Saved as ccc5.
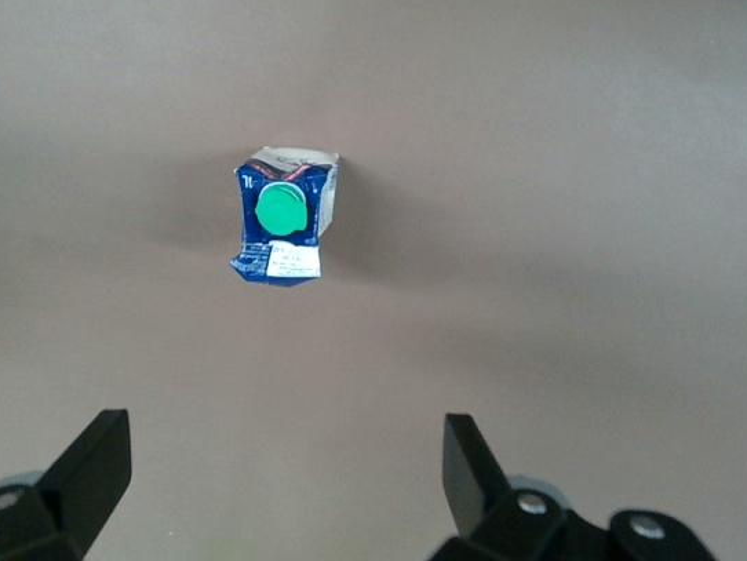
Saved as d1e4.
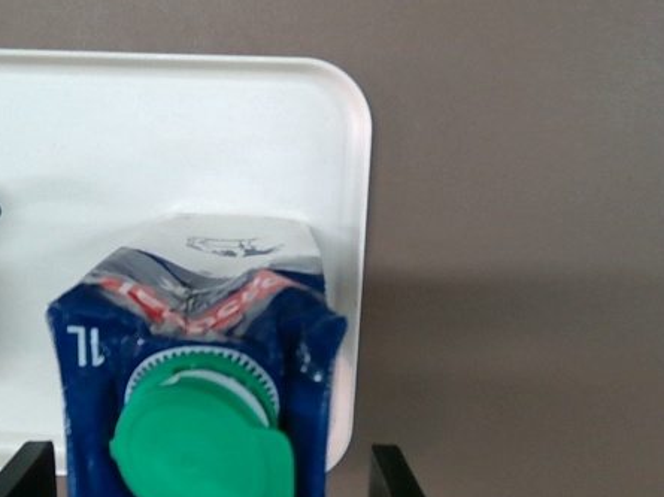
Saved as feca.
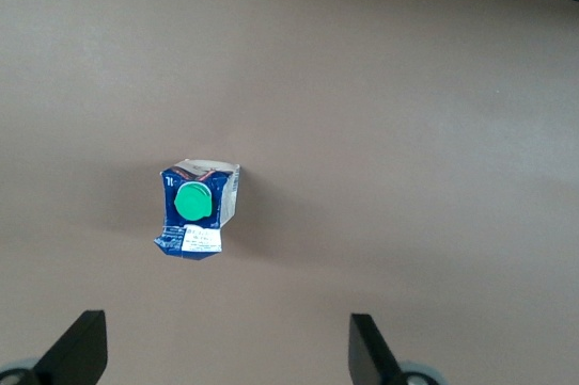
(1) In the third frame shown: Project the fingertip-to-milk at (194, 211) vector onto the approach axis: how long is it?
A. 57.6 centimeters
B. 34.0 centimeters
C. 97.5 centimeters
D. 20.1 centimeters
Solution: D
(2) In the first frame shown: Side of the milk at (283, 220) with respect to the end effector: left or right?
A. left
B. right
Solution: A
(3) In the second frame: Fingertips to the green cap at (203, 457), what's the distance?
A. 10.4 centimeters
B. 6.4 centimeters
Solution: B
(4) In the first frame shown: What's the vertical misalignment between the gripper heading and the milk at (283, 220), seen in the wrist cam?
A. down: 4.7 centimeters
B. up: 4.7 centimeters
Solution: B
